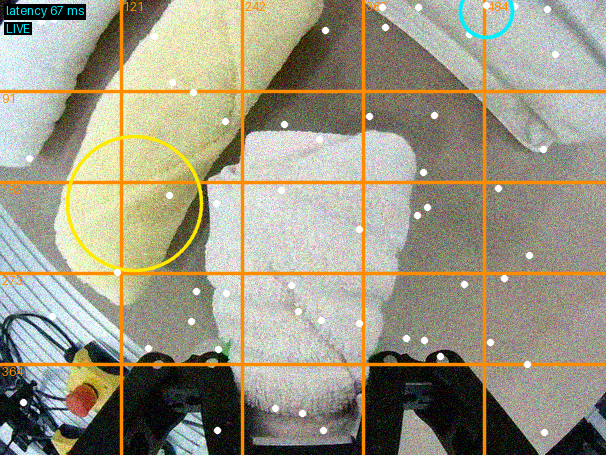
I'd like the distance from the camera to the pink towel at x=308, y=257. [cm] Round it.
10

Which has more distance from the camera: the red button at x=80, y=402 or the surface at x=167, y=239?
red button at x=80, y=402

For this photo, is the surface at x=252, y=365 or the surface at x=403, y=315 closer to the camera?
surface at x=252, y=365

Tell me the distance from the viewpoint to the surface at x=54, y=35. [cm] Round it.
15

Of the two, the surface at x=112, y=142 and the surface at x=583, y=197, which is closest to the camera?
surface at x=112, y=142

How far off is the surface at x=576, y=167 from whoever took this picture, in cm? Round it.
21

